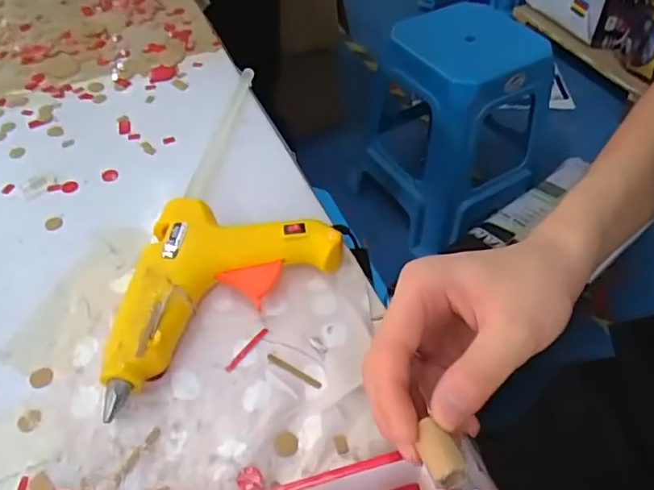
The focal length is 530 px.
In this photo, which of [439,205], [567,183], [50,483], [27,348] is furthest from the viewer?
[439,205]

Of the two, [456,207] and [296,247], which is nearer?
[296,247]

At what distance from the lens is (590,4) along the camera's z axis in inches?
66.90

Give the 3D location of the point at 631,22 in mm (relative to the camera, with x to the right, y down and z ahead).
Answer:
(942, -688, 1618)

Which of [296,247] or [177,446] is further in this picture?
[296,247]

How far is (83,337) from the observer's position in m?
0.373

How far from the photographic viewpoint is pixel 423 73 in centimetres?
108.8

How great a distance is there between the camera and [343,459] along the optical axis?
12.05 inches

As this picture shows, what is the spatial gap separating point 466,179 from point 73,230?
1050 mm

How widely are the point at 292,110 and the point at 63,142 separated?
1.236m

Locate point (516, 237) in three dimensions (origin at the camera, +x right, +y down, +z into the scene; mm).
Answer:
(397, -16, 1102)

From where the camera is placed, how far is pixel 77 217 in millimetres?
455

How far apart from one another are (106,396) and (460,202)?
3.822 feet

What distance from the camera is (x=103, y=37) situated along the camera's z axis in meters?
0.632

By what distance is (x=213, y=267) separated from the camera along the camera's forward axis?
1.241ft

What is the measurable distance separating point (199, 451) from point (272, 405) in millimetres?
49

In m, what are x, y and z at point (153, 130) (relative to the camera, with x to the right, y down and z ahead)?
(-0.165, -0.109, 0.516)

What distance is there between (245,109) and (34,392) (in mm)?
315

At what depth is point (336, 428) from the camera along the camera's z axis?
32.3cm

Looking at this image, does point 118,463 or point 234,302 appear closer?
point 118,463

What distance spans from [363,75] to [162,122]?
1.307 m

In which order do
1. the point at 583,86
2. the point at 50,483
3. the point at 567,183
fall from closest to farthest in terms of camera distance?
the point at 50,483
the point at 567,183
the point at 583,86

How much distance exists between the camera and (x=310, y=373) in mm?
350
